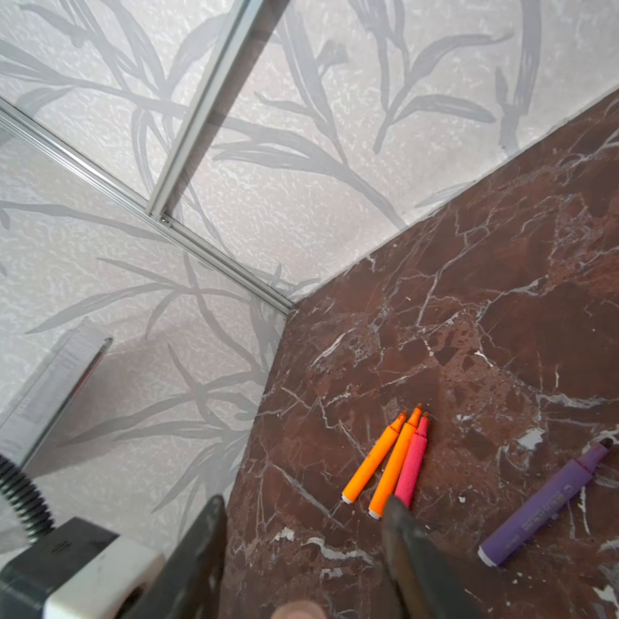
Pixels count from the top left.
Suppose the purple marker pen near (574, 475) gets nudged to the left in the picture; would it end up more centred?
yes

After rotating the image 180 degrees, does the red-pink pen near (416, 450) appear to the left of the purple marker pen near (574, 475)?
no

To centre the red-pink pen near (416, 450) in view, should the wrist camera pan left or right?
right

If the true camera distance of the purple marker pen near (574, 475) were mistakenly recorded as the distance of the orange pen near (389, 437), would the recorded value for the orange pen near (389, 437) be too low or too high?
too low

